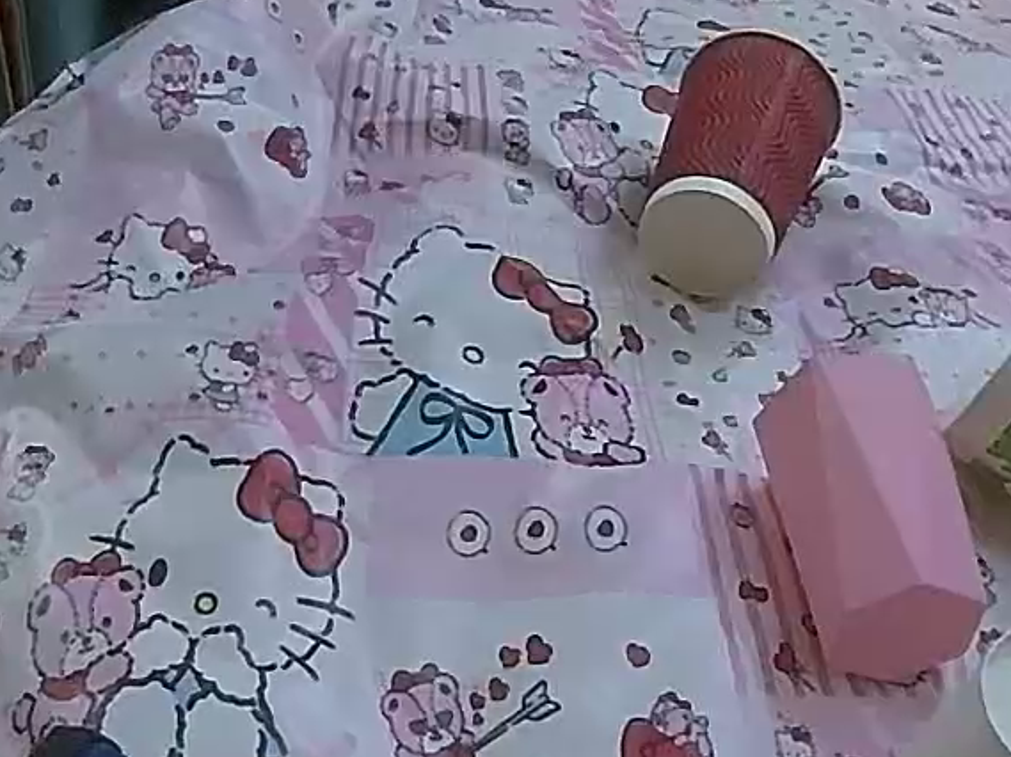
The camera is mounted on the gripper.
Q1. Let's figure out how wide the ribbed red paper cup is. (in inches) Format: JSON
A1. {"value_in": 2.8}

